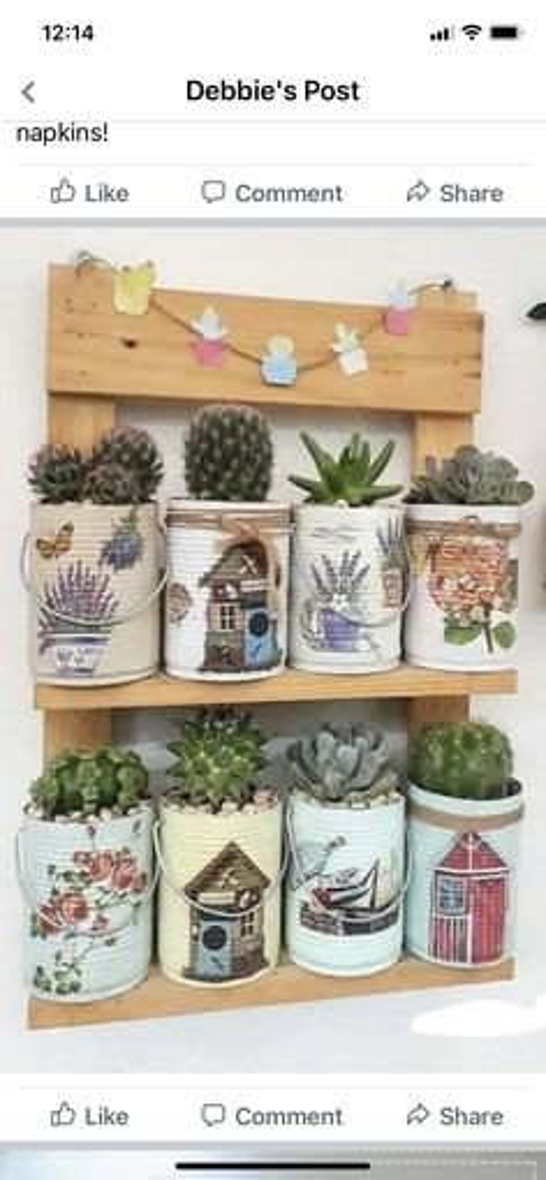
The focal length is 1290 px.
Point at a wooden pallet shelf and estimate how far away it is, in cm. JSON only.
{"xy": [167, 371], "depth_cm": 80.3}
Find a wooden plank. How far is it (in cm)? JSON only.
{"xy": [255, 993], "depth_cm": 80.6}
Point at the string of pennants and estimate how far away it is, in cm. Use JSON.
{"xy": [278, 343], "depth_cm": 81.8}
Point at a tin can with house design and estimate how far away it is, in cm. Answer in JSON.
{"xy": [218, 894], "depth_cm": 78.6}
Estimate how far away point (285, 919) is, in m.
0.82
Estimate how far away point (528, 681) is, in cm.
85.6
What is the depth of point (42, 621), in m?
0.75
